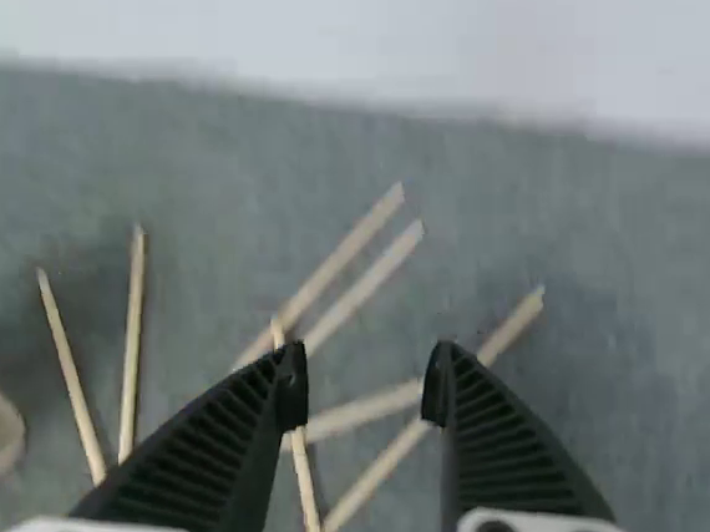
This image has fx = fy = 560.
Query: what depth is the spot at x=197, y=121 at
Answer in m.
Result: approx. 0.390 m
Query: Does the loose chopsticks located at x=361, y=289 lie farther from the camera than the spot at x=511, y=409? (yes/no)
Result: yes
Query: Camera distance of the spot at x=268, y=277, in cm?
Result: approx. 32.8 cm
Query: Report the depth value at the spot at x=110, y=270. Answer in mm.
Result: approx. 323 mm
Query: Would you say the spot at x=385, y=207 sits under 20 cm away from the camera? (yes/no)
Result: no
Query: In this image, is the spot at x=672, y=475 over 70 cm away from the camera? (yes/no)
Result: no
